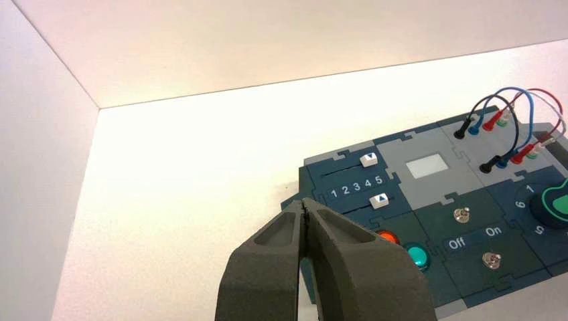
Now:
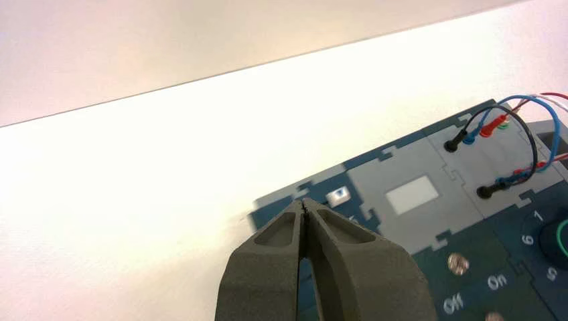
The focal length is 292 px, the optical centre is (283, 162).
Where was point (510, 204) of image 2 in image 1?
[506, 178]
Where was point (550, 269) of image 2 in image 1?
[538, 226]
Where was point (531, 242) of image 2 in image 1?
[523, 206]
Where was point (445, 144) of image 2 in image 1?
[455, 133]
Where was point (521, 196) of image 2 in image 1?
[516, 173]
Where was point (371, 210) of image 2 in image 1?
[394, 173]
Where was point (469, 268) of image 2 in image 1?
[470, 219]
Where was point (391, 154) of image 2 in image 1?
[411, 137]
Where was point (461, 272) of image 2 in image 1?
[464, 221]
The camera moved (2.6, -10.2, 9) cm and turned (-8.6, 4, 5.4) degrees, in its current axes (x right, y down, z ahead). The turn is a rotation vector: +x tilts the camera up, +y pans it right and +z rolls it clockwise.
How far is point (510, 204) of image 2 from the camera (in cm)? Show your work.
In image 1: (506, 178)
Lens distortion: small
Corrected for the turn = (506, 178) rotated by (8.6, -4, -5.4) degrees = (475, 115)
Shift in y = 115 − 204 = -89 px
Pixels from centre = 115 − 162 = -47 px
Depth = (focal length × move down − pixels from centre × move ahead) / shift = (292 × (-10.2) − (-47) × 9) / (-89) = (-2978.4 − (-423)) / (-89) = -2555.4 / (-89) = 28.7 cm
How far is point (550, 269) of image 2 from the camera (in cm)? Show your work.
In image 1: (538, 226)
Lens distortion: small
Corrected for the turn = (538, 226) rotated by (8.6, -4, -5.4) degrees = (503, 158)
Shift in y = 158 − 269 = -111 px
Pixels from centre = 158 − 162 = -4 px
Depth = (focal length × move down − pixels from centre × move ahead) / shift = (292 × (-10.2) − (-4) × 9) / (-111) = (-2978.4 − (-36)) / (-111) = -2942.4 / (-111) = 26.5 cm
